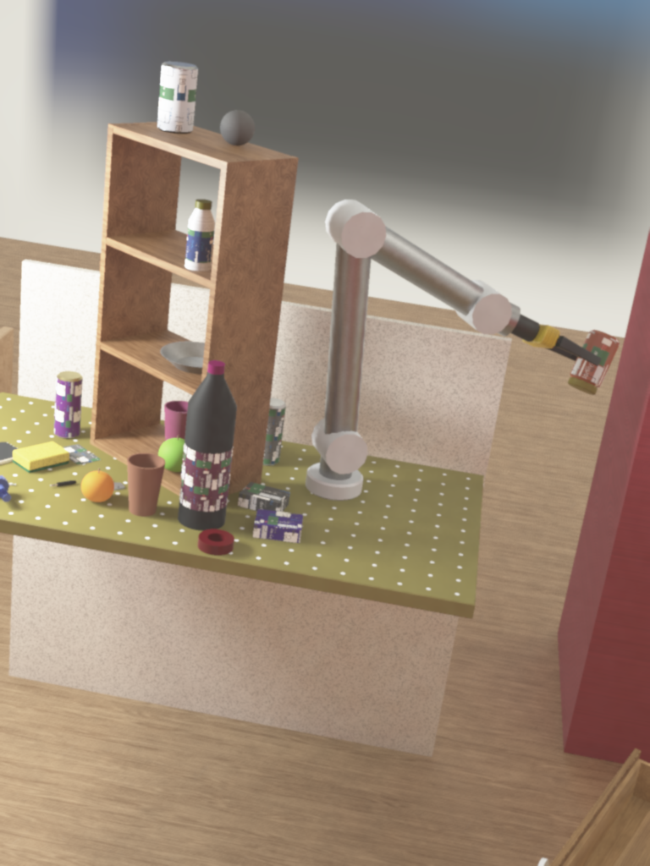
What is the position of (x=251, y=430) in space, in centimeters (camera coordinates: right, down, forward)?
(-14.2, -0.6, 242.9)

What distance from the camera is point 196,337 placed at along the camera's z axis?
2810mm

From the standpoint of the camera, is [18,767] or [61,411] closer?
[61,411]

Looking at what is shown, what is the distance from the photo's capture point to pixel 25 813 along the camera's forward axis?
276.2 cm

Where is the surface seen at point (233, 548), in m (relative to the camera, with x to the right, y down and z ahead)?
(-0.164, 0.206, 2.239)

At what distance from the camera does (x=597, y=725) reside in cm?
316.7

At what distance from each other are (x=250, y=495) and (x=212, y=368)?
303 mm

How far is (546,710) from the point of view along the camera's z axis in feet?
11.090

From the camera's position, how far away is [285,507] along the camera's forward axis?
95.32 inches

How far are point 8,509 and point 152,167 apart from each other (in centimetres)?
71.5

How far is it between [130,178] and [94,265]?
443.9 cm

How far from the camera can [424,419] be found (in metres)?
2.804

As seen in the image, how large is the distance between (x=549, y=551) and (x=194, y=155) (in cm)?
246.3

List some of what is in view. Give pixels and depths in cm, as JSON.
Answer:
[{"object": "jar", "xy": [589, 371], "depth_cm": 256.7}, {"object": "bottle", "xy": [207, 452], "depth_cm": 223.4}]

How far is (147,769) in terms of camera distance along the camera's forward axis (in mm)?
2951

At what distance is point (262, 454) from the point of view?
97.60 inches

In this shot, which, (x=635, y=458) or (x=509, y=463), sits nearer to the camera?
(x=635, y=458)

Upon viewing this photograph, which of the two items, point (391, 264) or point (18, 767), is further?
point (18, 767)
